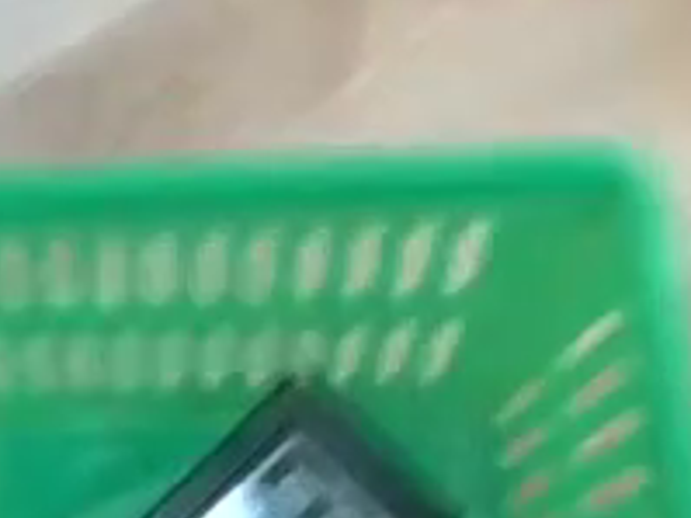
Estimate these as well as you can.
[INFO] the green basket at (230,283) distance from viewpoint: 159 mm
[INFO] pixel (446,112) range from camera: 220 mm
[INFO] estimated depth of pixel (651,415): 139 mm
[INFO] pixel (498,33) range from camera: 229 mm
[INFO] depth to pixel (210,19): 226 mm
